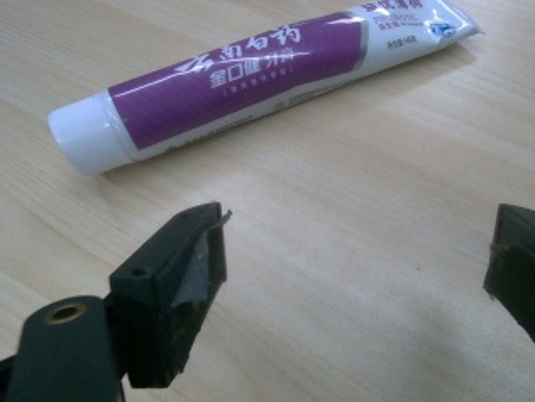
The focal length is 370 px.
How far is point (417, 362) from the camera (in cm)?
12.2
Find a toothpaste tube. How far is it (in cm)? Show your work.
Location: (256, 75)
Opposite edges: (250, 38), (275, 110)
Size in the image = sqrt((275 - 250)^2 + (110 - 38)^2) = 76 px
True size: about 3.1 cm
Distance = focal length * true size / size in the image = 370 * 3.1 / 76 = 15.1 cm
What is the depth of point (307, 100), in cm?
17.8
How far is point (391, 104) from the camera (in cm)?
17.7
